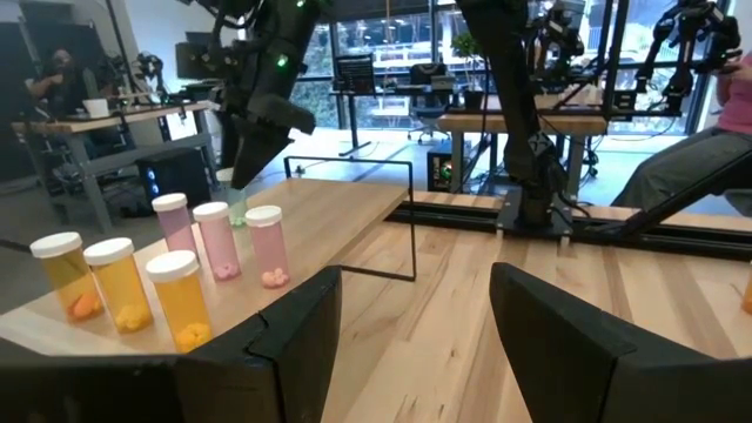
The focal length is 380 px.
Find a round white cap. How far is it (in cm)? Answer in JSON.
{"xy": [61, 242], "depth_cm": 25.6}
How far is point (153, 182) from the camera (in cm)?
302.9
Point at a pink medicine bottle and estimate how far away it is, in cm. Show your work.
Position in the image: (262, 216)
Edge pixels: (262, 207), (272, 286)
Span in pixels = sqrt((272 - 262)**2 + (286 - 207)**2) = 80 px
True span ~ 6.4 cm
Depth = focal length * true span / span in pixels = 380 * 6.4 / 80 = 30.4 cm
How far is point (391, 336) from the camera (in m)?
0.460
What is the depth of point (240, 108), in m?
0.396
